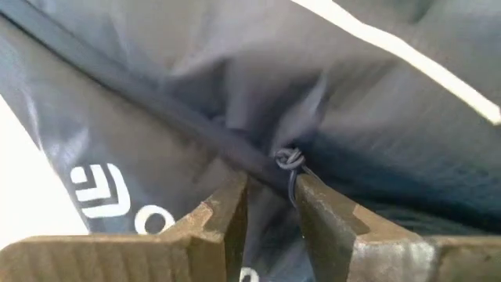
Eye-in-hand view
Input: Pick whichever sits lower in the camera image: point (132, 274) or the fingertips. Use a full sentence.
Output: In the camera image, point (132, 274) appears lower than the fingertips.
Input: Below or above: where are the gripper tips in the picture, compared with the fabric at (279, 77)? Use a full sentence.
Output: In the picture, the gripper tips are below the fabric at (279, 77).
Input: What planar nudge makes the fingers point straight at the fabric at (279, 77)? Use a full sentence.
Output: In the plane normal to the approach direction, the tool must move to align with the fabric at (279, 77) by 0.0 inches right and 1.7 inches up.
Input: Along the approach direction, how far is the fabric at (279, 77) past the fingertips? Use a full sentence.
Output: The approach depth from the fingertips to the fabric at (279, 77) is about 0.2 inches.
